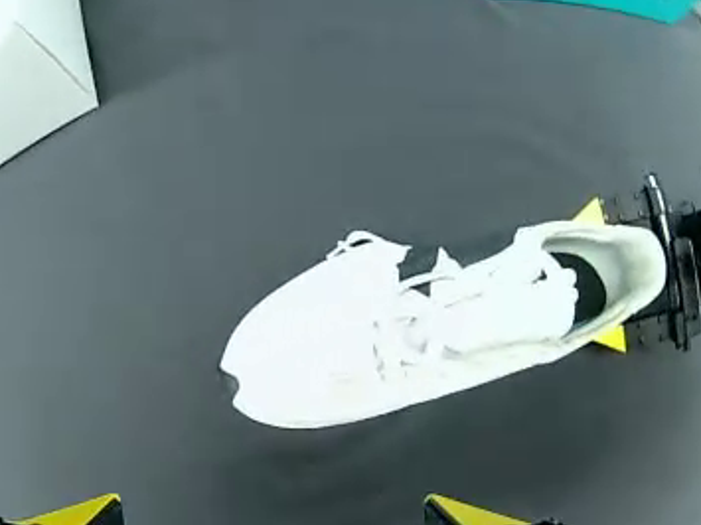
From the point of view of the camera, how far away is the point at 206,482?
26.2 cm

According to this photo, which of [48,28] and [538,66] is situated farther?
[538,66]

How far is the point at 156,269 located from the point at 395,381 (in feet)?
0.628

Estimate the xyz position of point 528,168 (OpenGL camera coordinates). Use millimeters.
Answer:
(153, 85, -330)

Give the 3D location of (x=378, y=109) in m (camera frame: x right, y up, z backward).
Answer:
(0.026, 0.125, -0.325)

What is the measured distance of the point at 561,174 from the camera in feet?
1.095

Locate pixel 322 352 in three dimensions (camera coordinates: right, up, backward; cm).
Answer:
(-1.5, -4.8, -22.2)

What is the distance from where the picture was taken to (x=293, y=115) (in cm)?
31.8

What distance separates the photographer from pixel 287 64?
0.326 meters

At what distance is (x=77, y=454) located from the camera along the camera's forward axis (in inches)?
9.99

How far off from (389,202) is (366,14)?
192 millimetres

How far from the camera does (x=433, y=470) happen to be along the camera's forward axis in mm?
280

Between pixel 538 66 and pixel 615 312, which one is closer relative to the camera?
pixel 615 312

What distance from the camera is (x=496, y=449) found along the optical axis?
288 millimetres

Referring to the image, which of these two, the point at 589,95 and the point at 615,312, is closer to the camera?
the point at 615,312

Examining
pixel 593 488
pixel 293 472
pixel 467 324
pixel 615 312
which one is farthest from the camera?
pixel 593 488

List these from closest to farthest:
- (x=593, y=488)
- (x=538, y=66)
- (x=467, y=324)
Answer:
(x=467, y=324) < (x=593, y=488) < (x=538, y=66)

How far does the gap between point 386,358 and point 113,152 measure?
0.271 metres

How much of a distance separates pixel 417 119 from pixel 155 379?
289 millimetres

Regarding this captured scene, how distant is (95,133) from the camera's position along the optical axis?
302 mm

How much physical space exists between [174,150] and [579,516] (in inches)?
18.38

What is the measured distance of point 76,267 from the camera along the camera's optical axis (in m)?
0.281

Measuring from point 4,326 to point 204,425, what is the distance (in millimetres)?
204
